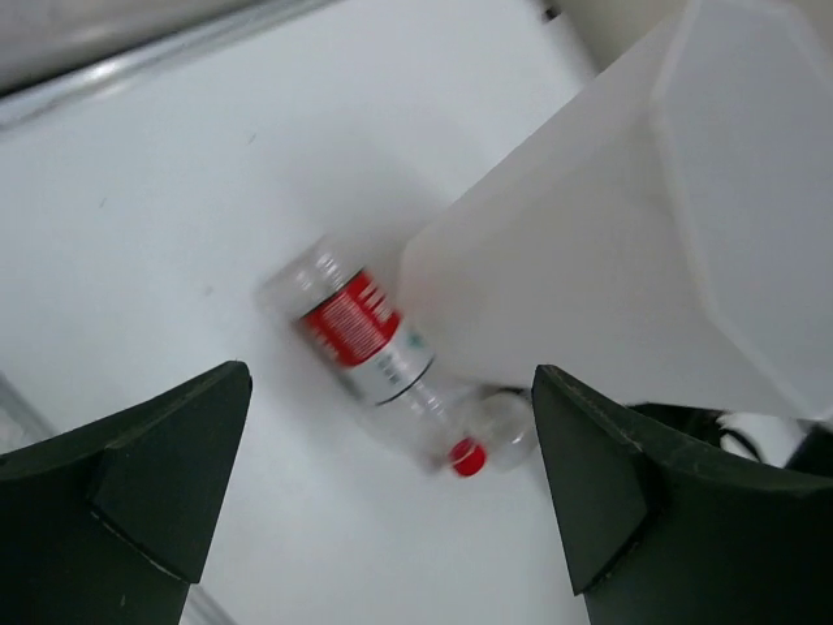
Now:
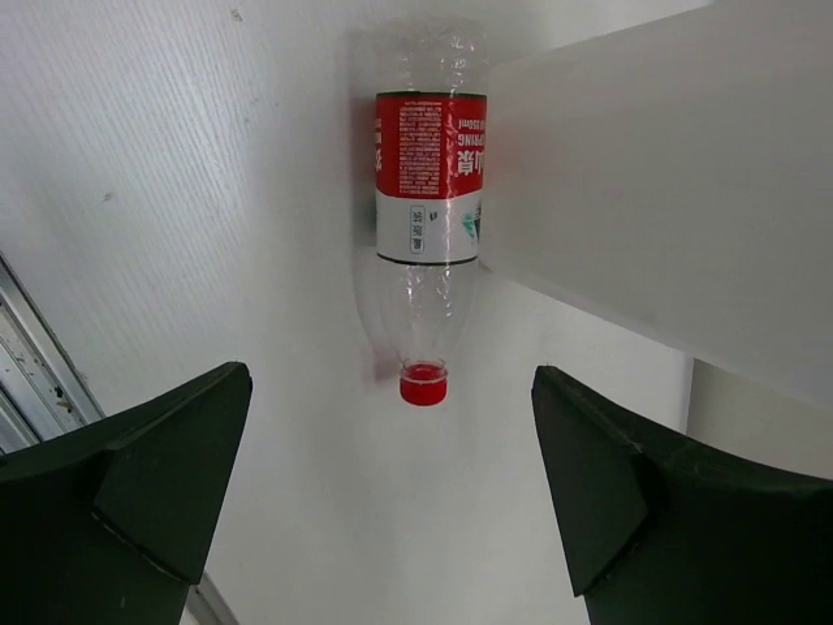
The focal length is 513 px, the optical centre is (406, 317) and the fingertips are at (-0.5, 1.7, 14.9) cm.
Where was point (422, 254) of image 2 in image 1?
[401, 383]
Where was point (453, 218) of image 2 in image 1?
[400, 348]
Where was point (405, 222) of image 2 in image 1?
[377, 373]
